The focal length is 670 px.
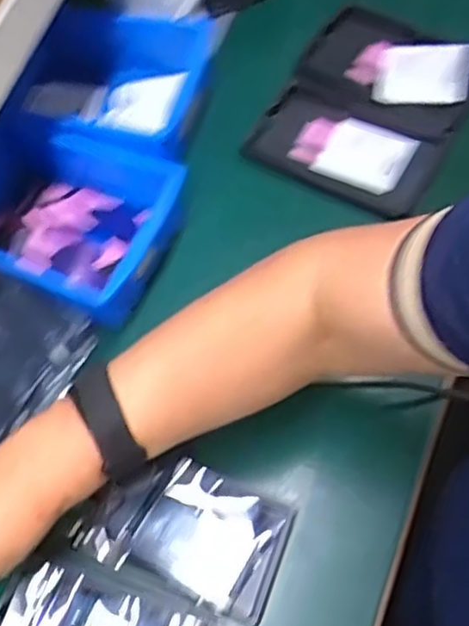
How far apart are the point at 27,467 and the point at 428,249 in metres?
0.25

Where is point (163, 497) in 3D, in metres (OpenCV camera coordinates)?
(-0.054, 0.139, 0.492)

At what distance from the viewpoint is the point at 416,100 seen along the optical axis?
0.65m

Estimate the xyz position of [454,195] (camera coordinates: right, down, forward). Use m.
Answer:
(0.207, -0.108, 0.678)

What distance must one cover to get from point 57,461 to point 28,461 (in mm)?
17

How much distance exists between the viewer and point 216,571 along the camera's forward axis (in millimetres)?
468

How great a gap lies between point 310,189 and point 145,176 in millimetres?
146

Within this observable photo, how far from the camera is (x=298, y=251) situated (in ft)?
1.36

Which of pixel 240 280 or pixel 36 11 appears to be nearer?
pixel 240 280

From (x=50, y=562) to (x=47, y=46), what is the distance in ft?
1.55

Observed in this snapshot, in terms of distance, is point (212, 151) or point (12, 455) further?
point (212, 151)

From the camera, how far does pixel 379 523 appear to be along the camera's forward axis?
497 millimetres

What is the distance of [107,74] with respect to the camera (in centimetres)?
68.0

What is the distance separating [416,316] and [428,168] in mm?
306

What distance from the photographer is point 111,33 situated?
65.4cm

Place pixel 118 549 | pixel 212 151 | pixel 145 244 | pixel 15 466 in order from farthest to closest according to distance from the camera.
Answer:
pixel 212 151 → pixel 145 244 → pixel 118 549 → pixel 15 466

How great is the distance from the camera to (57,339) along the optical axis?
0.51m

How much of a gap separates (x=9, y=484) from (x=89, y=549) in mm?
120

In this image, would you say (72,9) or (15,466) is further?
(72,9)

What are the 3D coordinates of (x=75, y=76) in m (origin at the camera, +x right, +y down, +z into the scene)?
(-0.157, -0.229, 0.676)

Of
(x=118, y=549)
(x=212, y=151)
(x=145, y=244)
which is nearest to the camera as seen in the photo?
(x=118, y=549)

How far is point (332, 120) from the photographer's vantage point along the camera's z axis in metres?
0.65

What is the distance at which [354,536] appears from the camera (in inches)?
19.28
